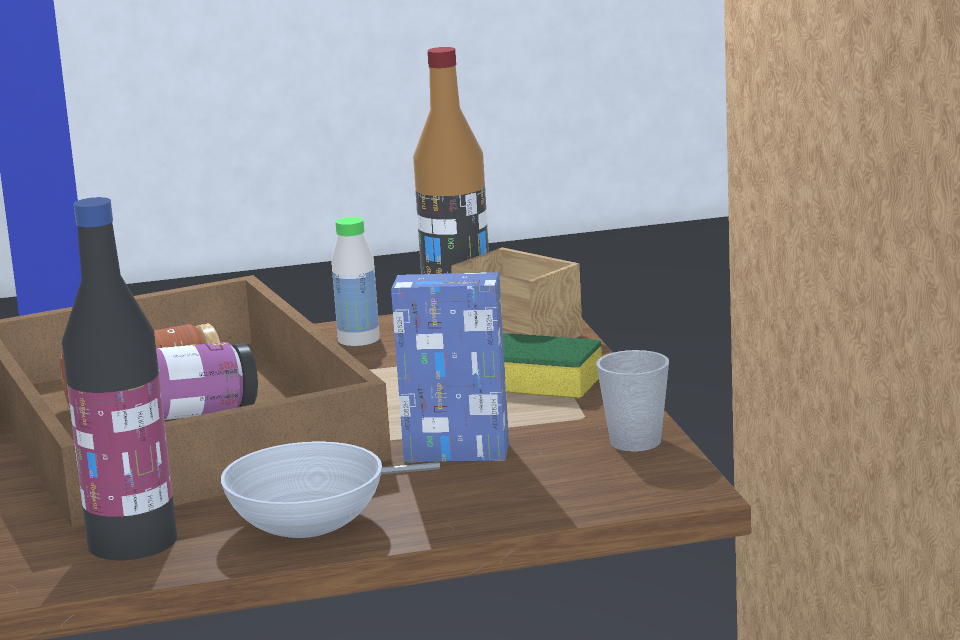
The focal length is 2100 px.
How far into the scene is the spot at pixel (x=453, y=218), counting from the camera?
Answer:
The spot at pixel (x=453, y=218) sits about 226 centimeters away.
Looking at this photo, what's the depth of the bottle @ (x=115, y=403)?
Answer:
Approximately 172 centimeters.
Give me the range from the camera to the sponge @ (x=550, y=365).
Answer:
Approximately 206 centimeters.
Identify whichever of the spot at pixel (x=219, y=137) and the spot at pixel (x=349, y=306) lies farther from the camera.
Answer:
Looks like the spot at pixel (x=219, y=137).
